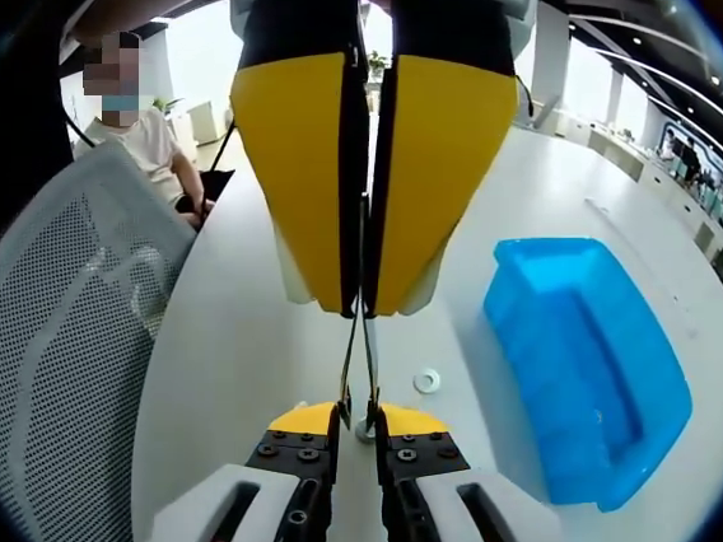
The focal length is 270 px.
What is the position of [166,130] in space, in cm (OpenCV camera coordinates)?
(-66.2, -49.2, 64.6)

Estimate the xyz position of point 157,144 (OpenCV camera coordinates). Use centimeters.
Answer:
(-65.4, -42.0, 61.0)

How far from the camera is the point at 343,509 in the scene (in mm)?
91

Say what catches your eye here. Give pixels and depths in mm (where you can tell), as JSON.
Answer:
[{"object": "white tabletop", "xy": [242, 355], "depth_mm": 155}, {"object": "thin metal tweezers", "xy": [372, 358]}, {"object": "blue plastic container", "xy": [525, 307], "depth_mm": 127}]

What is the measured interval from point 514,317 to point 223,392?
0.180m

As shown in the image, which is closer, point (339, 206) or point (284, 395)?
point (339, 206)

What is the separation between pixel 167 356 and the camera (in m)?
0.149

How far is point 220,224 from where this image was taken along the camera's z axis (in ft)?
0.875

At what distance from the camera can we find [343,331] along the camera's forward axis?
0.552 ft

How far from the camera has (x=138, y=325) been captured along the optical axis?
0.171m

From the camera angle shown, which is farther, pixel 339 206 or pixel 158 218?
pixel 158 218

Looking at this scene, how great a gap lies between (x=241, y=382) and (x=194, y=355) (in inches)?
1.76

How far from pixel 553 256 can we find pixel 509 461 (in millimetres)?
138

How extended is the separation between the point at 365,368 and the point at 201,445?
11.1 centimetres

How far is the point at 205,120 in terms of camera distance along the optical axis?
2.922m

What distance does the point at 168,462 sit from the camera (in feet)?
0.317

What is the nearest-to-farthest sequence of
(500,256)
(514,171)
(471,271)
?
(500,256) → (471,271) → (514,171)

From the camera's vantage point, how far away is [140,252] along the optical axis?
190 millimetres
